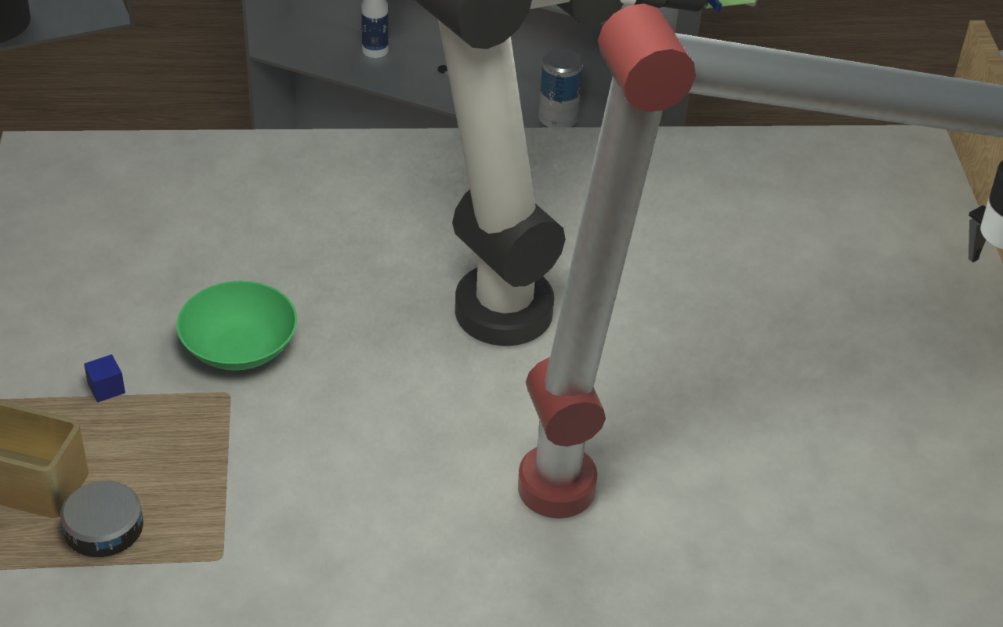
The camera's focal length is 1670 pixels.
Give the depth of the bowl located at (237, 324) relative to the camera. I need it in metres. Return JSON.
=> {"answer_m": 2.05}
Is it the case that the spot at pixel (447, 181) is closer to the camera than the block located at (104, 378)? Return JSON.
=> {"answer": false}
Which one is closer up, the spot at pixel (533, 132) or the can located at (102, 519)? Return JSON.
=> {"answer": "can located at (102, 519)"}
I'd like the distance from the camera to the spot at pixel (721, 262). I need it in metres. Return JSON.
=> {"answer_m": 2.17}
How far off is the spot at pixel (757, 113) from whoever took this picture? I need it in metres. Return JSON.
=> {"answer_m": 3.68}
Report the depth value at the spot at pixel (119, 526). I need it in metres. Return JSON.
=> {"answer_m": 1.77}
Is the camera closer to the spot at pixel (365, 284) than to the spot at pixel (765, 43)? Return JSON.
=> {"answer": true}
